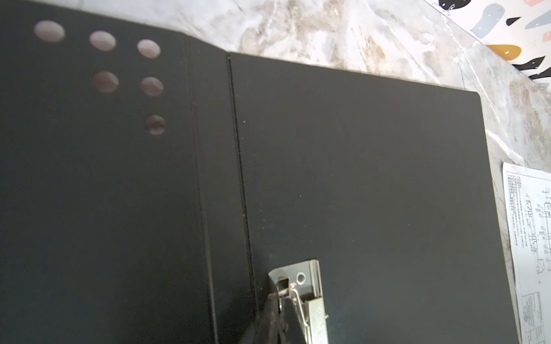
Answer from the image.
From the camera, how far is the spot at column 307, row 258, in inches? It's roughly 4.3 in from the lens.
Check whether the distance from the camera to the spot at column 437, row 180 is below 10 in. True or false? True.
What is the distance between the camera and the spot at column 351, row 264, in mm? Its depth is about 118 mm.
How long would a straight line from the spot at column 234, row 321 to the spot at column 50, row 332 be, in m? Approximately 0.060 m.
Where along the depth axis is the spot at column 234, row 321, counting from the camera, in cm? That's 9.0 cm.
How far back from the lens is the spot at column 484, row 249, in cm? Somewhere near 17.6 cm.
